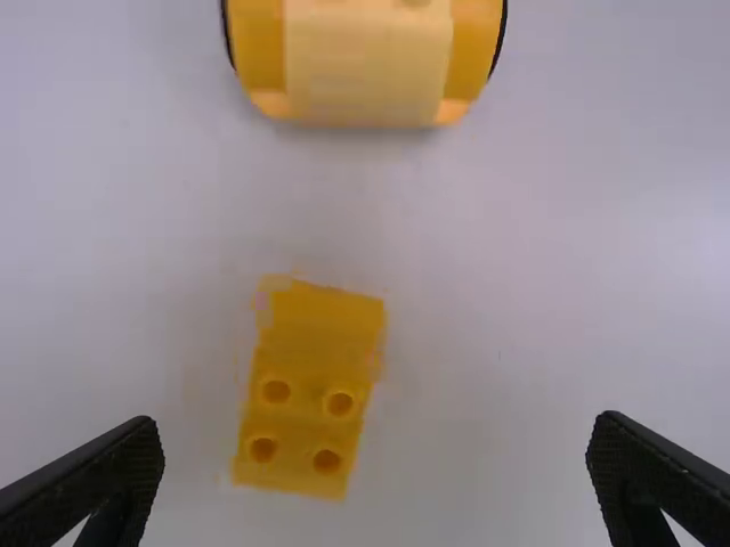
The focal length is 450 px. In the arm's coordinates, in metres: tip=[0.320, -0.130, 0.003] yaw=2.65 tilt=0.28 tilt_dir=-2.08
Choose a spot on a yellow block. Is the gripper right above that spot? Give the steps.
Yellow block: at (308, 386)
Where the gripper would land: (376, 401)
Gap right in the picture ≈ -0.016 m
Gap up in the picture ≈ 0.005 m
Picture right, in the arm's axes = (cos(yaw), sin(yaw)) = (cos(2.65), sin(2.65)) = (-0.882, 0.472)
Picture up, in the arm's axes = (-sin(yaw), cos(yaw)) = (-0.472, -0.882)
Move = gap right · picture right + gap up · picture up = -0.016 · (-0.882, 0.472) + 0.005 · (-0.472, -0.882) = (0.012, -0.012) m
Target = tip + move = (0.320, -0.130) + (0.012, -0.012) = (0.332, -0.142) m
Length of the move = √(0.012² + (-0.012)²) = 0.017 m
Lined up (within 0.02 m)? 0.017 < 0.02, so yes
